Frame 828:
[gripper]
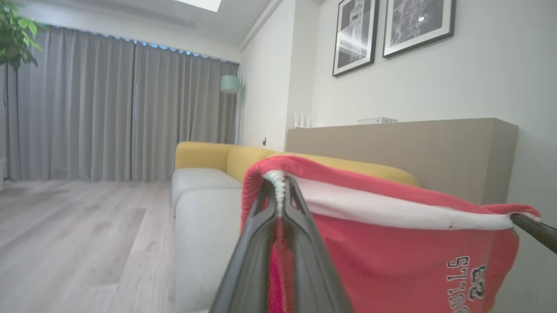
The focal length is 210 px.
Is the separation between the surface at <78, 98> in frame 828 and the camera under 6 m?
yes

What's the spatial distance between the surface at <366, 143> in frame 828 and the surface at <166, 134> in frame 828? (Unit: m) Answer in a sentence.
Taking depth into account, the surface at <366, 143> in frame 828 and the surface at <166, 134> in frame 828 are 3.129 m apart.

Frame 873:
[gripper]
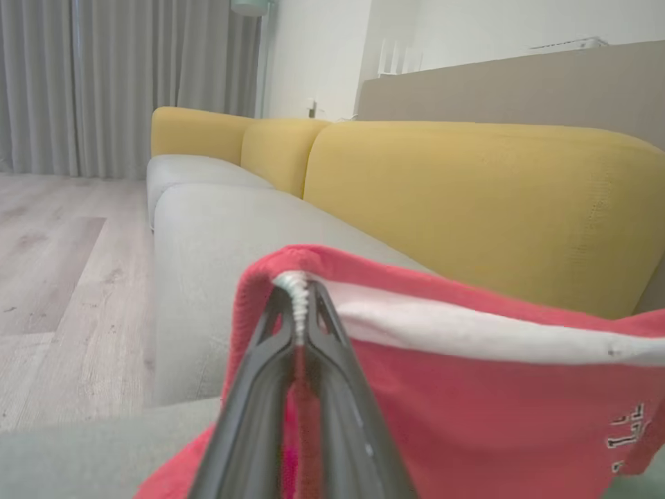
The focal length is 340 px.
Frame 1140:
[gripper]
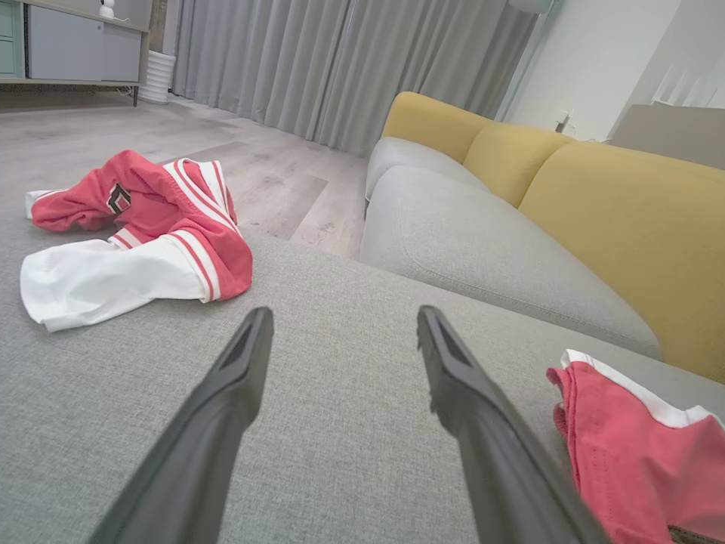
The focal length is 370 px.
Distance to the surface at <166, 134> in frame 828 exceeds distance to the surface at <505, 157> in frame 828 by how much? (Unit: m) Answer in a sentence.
From the viewpoint, the surface at <166, 134> in frame 828 is farther than the surface at <505, 157> in frame 828 by approximately 2.549 m.

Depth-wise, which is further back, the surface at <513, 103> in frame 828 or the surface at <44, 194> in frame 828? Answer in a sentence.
For the surface at <513, 103> in frame 828 versus the surface at <44, 194> in frame 828, the deeper object is the surface at <44, 194> in frame 828.

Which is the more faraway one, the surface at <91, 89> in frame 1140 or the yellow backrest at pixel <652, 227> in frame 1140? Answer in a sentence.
Given the surface at <91, 89> in frame 1140 and the yellow backrest at pixel <652, 227> in frame 1140, the farther one from the lens is the surface at <91, 89> in frame 1140.

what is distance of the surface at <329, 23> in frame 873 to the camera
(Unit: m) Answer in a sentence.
The surface at <329, 23> in frame 873 sits 1.993 m from the camera.

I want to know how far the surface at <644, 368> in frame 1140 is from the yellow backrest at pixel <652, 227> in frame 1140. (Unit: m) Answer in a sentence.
In the real scene, the surface at <644, 368> in frame 1140 and the yellow backrest at pixel <652, 227> in frame 1140 are separated by 0.609 m, point to point.

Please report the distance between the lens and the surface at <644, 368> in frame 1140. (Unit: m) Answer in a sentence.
The distance between the lens and the surface at <644, 368> in frame 1140 is 0.446 m.

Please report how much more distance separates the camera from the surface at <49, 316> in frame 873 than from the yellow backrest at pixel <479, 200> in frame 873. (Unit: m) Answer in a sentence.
The surface at <49, 316> in frame 873 is more remote from the camera than the yellow backrest at pixel <479, 200> in frame 873 by 0.148 m.

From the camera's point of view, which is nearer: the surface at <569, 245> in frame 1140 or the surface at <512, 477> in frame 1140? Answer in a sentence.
Between the surface at <569, 245> in frame 1140 and the surface at <512, 477> in frame 1140, the one that comes first in depth is the surface at <512, 477> in frame 1140.

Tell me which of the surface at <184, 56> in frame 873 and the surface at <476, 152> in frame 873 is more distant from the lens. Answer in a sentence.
When the surface at <184, 56> in frame 873 and the surface at <476, 152> in frame 873 are compared by camera distance, the farther is the surface at <184, 56> in frame 873.

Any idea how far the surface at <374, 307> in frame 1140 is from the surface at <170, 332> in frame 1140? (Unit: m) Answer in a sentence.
Between the surface at <374, 307> in frame 1140 and the surface at <170, 332> in frame 1140, the distance is 0.184 m.

